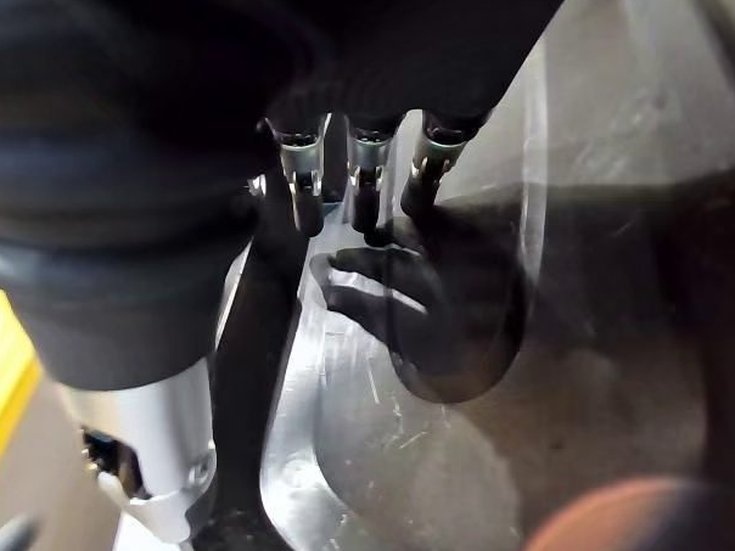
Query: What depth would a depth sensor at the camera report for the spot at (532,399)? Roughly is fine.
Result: 13 cm
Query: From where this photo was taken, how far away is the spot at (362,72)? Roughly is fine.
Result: 7 cm
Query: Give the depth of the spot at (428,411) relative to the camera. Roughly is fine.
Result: 13 cm
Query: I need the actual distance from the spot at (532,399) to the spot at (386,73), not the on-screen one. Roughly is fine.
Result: 11 cm
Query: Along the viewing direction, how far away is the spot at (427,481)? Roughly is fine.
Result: 13 cm
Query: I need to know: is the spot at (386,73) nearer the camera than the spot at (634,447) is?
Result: yes
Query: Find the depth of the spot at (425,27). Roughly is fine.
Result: 6 cm
